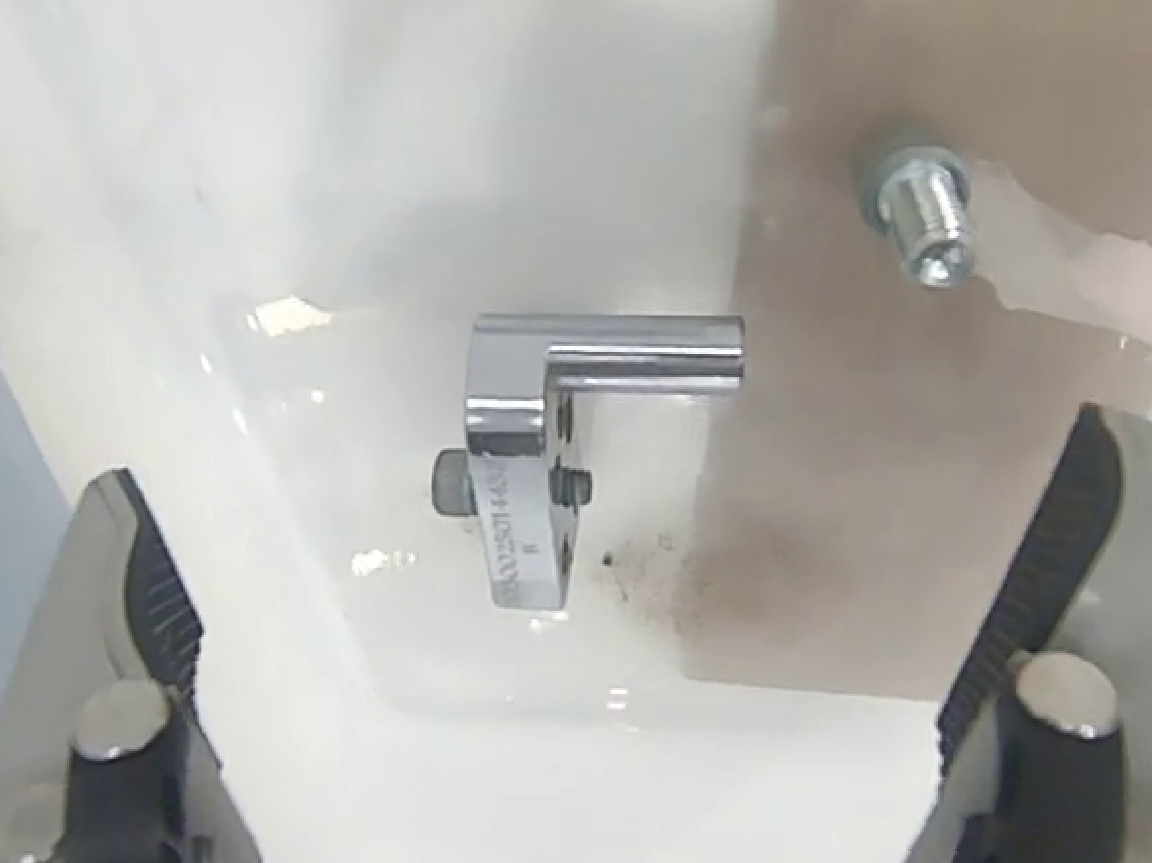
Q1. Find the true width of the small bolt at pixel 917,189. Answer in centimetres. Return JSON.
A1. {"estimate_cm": 1.2}

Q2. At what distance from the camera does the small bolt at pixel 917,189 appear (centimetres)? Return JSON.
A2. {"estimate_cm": 10.6}

